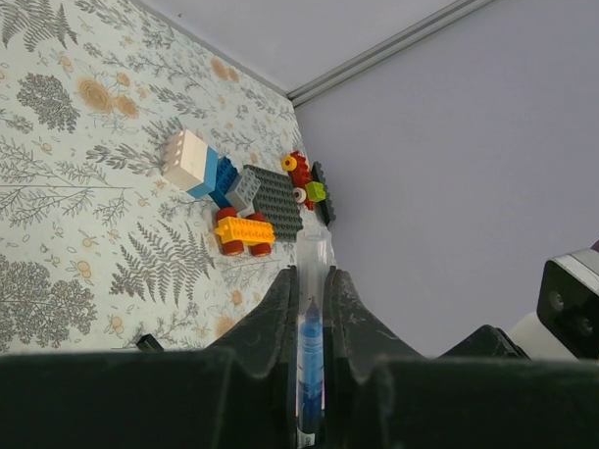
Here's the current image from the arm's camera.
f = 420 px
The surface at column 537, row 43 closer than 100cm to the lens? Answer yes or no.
yes
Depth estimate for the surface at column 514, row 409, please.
3.0cm
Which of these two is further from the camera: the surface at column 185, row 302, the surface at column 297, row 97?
the surface at column 297, row 97
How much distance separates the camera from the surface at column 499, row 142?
77.9cm
